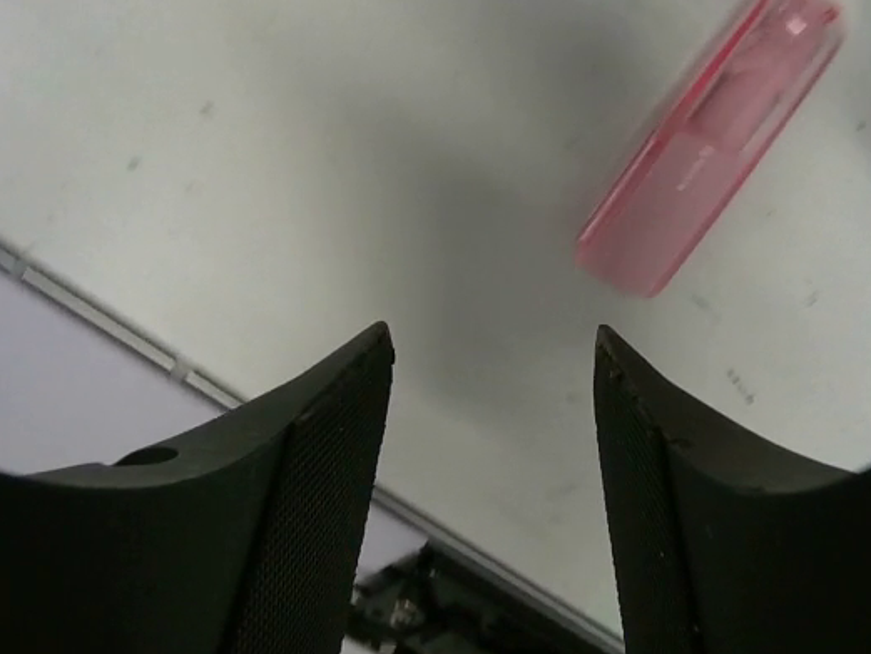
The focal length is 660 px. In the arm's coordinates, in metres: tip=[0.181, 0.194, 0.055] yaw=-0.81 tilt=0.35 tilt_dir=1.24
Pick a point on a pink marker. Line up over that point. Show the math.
Pink marker: pixel (691, 166)
Spot straight below the gripper: (524, 237)
Gap right in the picture ~ 0.042 m
Gap up in the picture ~ 0.030 m
Picture right, in the arm's axes = (cos(yaw), sin(yaw)) = (cos(-0.81), sin(-0.81)) = (0.689, -0.724)
Picture up, in the arm's axes = (-sin(yaw), cos(yaw)) = (0.724, 0.689)
Move = gap right * picture right + gap up * picture up = 0.042 * (0.689, -0.724) + 0.030 * (0.724, 0.689) = (0.051, -0.010) m
Target = tip + move = (0.181, 0.194) + (0.051, -0.010) = (0.232, 0.184) m
Distance to move = sqrt(0.051**2 + (-0.010)**2) = 0.052 m
Lined up already (within 0.02 m)? 0.052 >= 0.02, so no
